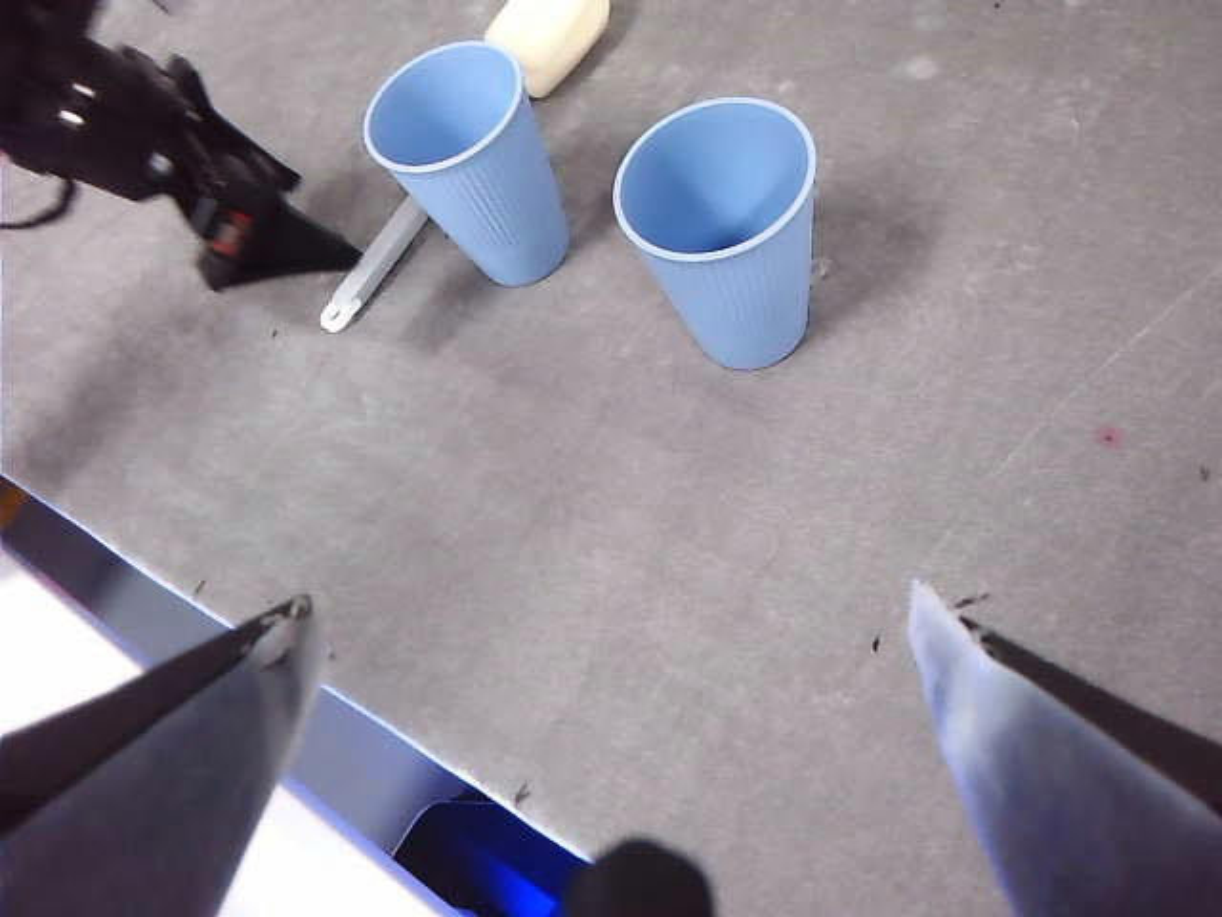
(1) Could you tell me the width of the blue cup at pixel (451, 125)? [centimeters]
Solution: Roughly 6.9 centimeters.
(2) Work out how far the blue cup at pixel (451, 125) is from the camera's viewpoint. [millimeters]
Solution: About 455 millimeters.
